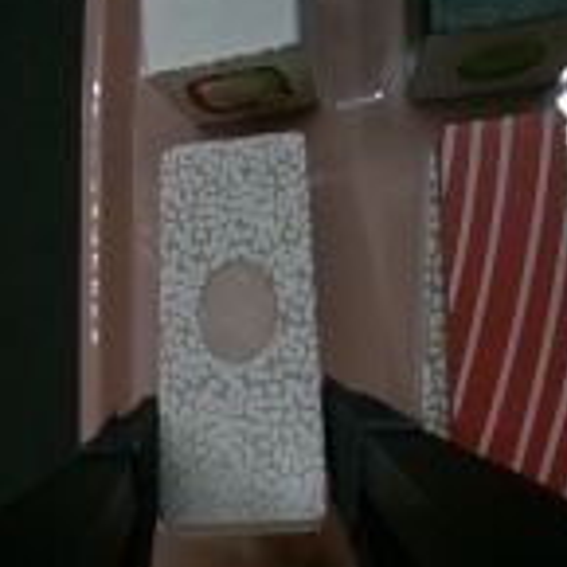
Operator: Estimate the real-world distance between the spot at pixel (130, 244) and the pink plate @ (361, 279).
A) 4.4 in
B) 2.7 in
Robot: B
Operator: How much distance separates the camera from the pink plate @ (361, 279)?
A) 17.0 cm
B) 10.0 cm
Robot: A
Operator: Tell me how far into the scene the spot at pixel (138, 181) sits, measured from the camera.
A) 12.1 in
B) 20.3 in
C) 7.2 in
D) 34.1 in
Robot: C
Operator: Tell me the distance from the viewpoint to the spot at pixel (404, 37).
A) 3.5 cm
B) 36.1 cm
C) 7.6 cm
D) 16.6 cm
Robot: D
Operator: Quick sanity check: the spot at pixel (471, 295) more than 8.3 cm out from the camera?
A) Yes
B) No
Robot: A
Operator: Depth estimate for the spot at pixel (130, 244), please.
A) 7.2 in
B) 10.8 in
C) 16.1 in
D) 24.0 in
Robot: A
